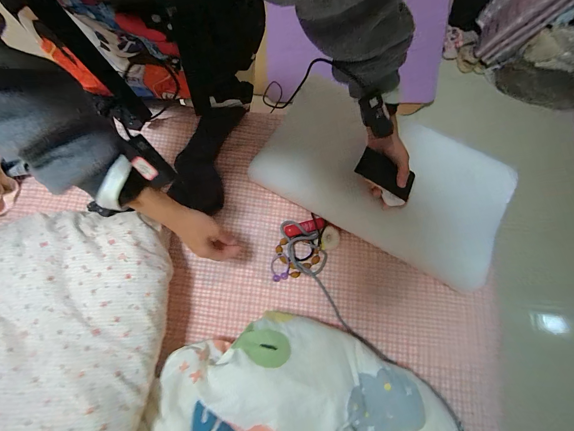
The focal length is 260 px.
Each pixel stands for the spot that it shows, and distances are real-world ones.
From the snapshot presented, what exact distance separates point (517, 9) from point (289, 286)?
141.3 centimetres

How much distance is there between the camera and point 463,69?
4.165 ft

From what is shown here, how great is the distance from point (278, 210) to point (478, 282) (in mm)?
416

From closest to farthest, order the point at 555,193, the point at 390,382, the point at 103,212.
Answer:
the point at 390,382 → the point at 103,212 → the point at 555,193

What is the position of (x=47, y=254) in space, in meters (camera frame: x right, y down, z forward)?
(-0.388, 0.063, 0.426)

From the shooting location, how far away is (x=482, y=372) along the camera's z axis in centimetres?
51.5

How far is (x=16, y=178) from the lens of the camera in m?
0.59

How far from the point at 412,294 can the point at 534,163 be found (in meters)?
1.18

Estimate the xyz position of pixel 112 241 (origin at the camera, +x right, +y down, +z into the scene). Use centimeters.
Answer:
(-29.5, 4.4, 44.4)

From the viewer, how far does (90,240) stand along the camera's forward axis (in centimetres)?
44.9

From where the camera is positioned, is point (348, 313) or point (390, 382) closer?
point (390, 382)

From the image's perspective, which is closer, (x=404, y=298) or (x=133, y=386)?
(x=133, y=386)

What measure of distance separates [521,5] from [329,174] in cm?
115.9

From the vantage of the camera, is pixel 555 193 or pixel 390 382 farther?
pixel 555 193

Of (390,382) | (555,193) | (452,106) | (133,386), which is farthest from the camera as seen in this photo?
(452,106)

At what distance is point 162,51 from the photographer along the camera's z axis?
400 mm

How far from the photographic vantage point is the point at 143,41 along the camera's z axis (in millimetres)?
378

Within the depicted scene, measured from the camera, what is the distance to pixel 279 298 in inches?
21.74

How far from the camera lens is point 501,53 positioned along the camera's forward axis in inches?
44.70

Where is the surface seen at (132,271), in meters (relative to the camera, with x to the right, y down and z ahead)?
(-0.249, 0.089, 0.423)

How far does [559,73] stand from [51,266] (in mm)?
1673

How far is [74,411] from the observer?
0.35 m

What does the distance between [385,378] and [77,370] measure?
466 millimetres
